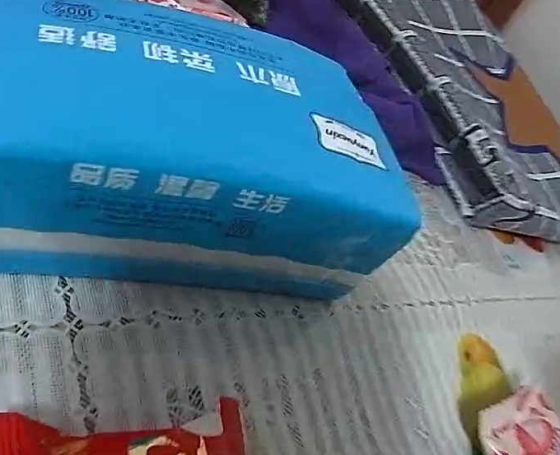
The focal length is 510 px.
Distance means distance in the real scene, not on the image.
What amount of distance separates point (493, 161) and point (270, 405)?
0.209m

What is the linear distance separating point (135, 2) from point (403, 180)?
10.2 cm

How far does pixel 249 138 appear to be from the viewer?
0.131 metres

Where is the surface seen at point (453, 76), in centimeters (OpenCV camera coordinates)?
(15.7, -13.5, 41.3)

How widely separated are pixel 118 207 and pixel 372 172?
76 millimetres

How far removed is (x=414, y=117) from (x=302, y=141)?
149mm

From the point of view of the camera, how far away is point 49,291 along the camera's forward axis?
136mm

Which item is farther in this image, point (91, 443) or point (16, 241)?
point (16, 241)

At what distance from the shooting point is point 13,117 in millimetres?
99

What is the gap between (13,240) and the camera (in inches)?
4.70

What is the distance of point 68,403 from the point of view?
118 mm

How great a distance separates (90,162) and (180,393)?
71mm

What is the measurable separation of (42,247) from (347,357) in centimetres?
11.2

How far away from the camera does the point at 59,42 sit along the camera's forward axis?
0.119 m

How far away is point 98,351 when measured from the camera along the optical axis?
5.19 inches

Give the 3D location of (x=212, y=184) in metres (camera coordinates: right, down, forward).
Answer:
(-0.016, -0.010, 0.123)

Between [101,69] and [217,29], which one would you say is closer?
[101,69]

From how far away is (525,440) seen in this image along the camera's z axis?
177mm

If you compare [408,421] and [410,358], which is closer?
[408,421]

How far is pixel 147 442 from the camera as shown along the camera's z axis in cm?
10.2

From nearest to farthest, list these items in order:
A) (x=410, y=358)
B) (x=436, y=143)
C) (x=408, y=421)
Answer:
(x=408, y=421) < (x=410, y=358) < (x=436, y=143)

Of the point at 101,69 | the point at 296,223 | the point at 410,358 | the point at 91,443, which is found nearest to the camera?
the point at 91,443

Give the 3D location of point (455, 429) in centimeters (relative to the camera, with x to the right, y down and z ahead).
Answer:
(7.6, 7.5, 18.6)
